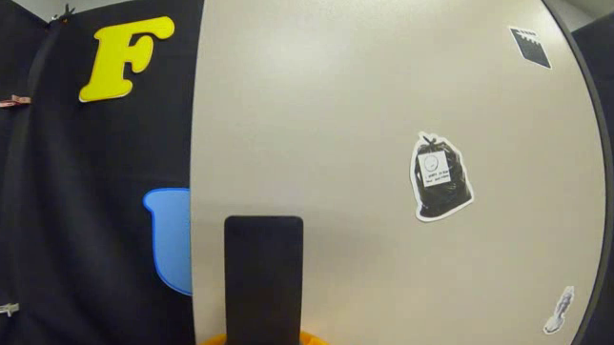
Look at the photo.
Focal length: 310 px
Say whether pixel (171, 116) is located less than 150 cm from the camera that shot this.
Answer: yes
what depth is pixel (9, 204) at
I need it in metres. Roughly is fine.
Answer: 0.50 m
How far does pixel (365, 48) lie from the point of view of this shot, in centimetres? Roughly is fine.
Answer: 19 cm
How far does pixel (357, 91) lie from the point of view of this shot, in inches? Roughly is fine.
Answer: 7 in
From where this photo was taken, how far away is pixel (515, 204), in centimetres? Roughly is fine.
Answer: 19 cm
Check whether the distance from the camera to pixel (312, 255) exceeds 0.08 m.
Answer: yes
